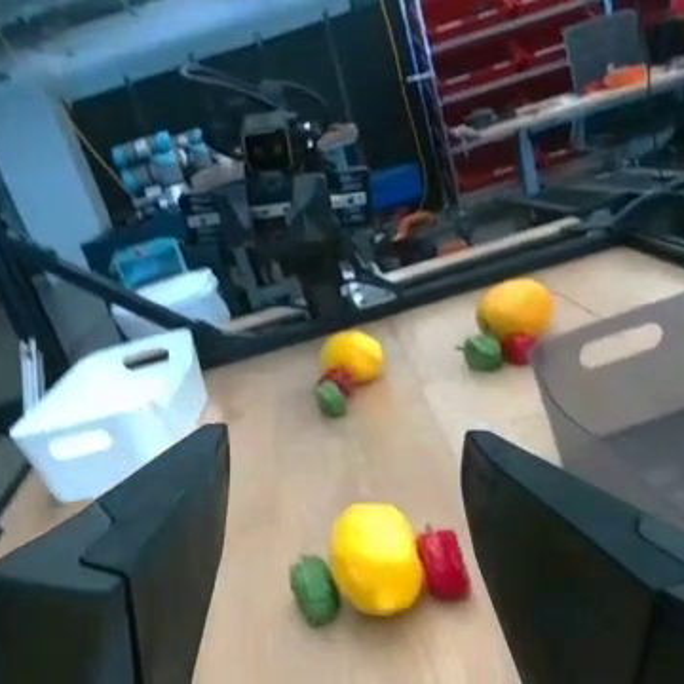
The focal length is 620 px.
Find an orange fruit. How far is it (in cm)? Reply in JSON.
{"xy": [515, 303], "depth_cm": 56.4}
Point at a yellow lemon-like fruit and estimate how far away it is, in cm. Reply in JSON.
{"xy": [373, 561], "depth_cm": 31.8}
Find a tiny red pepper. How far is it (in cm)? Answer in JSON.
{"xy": [439, 553], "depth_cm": 33.4}
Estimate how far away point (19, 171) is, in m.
3.87
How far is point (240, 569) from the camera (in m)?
0.41
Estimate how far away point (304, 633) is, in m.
0.34
